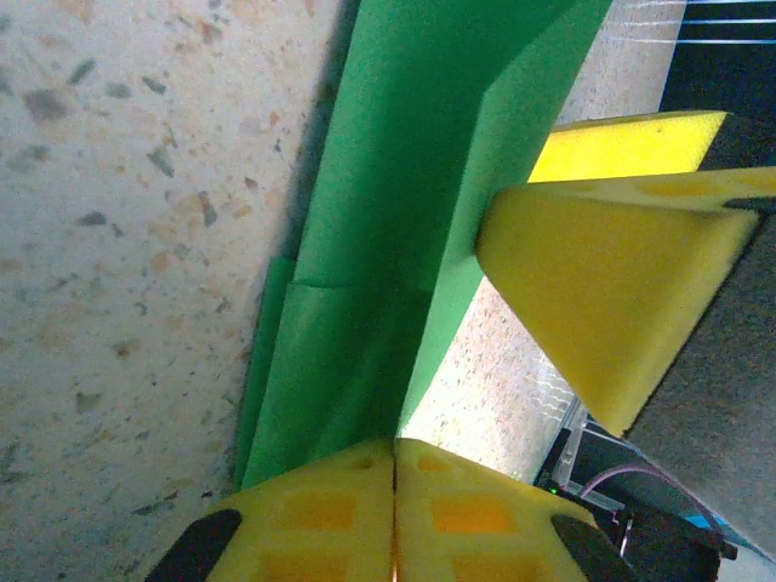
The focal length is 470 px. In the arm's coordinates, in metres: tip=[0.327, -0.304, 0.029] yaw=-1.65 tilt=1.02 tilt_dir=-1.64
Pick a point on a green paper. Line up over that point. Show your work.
Green paper: pixel (421, 144)
Going straight down, the gripper lands at: (323, 429)
Offset right in the picture ≈ 0.013 m
Offset up in the picture ≈ 0.058 m
Picture right, in the arm's axes = (cos(yaw), sin(yaw)) = (cos(-1.65), sin(-1.65)) = (-0.079, -0.997)
Picture up, in the arm's axes = (-sin(yaw), cos(yaw)) = (0.997, -0.079)
Move = offset right * picture right + offset up * picture up = 0.013 * (-0.079, -0.997) + 0.058 * (0.997, -0.079) = (0.057, -0.018) m
Goal = tip + move = (0.327, -0.304) + (0.057, -0.018) = (0.384, -0.322) m
Length of the move = sqrt(0.057^2 + (-0.018)^2) = 0.060 m
Lined up to begin with (within 0.02 m)? 0.060 >= 0.02, so no
